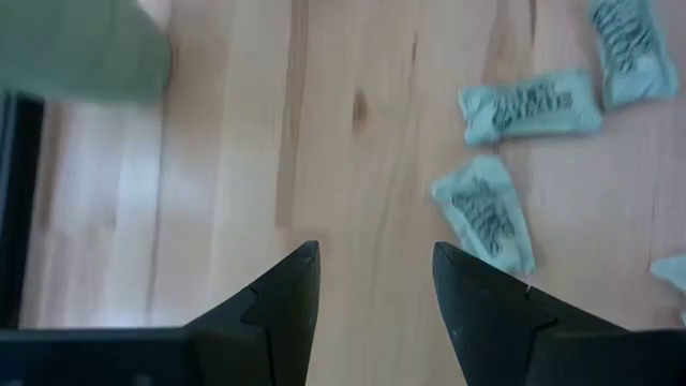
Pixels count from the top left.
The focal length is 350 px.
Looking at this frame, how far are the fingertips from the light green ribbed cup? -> 188 mm
